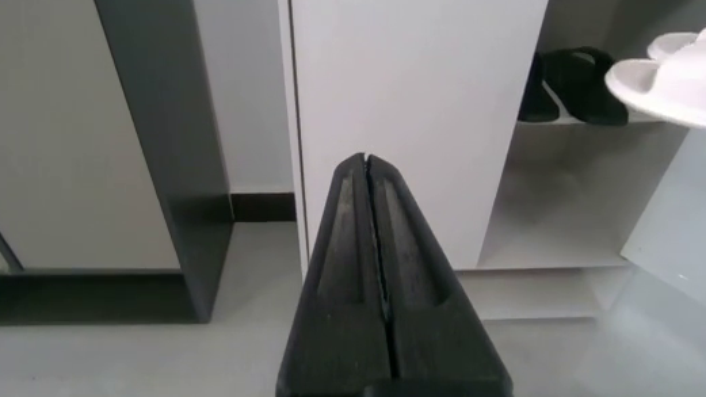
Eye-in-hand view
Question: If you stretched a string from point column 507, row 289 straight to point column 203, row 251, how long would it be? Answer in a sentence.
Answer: Between point column 507, row 289 and point column 203, row 251, the distance is 512 mm.

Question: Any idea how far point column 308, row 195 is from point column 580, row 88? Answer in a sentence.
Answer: The vector from point column 308, row 195 to point column 580, row 88 has a length of 402 mm.

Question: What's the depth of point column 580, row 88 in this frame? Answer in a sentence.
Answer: Looking through the camera, point column 580, row 88 is about 639 mm away.

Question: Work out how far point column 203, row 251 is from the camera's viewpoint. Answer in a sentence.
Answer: The scene depth at point column 203, row 251 is 726 mm.

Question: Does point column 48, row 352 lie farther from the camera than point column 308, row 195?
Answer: yes

